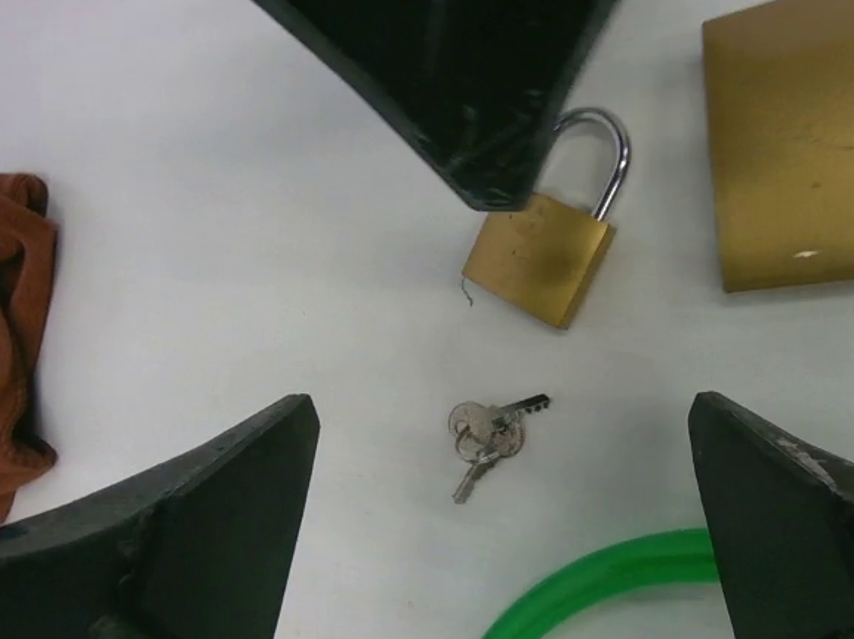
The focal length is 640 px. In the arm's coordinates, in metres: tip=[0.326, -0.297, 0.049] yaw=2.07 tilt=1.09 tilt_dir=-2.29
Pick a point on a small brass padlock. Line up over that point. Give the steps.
Small brass padlock: at (542, 253)
Where the gripper would land: (574, 405)
Offset right in the picture ≈ -0.003 m
Offset up in the picture ≈ 0.041 m
Picture right, in the arm's axes = (cos(yaw), sin(yaw)) = (cos(2.07), sin(2.07)) = (-0.479, 0.878)
Picture up, in the arm's axes = (-sin(yaw), cos(yaw)) = (-0.878, -0.479)
Move = offset right · picture right + offset up · picture up = -0.003 · (-0.479, 0.878) + 0.041 · (-0.878, -0.479) = (-0.035, -0.022) m
Goal = tip + move = (0.326, -0.297) + (-0.035, -0.022) = (0.291, -0.319) m
Length of the move = √((-0.035)² + (-0.022)²) = 0.041 m
Lined up already (within 0.02 m)? 0.041 ≥ 0.02, so no
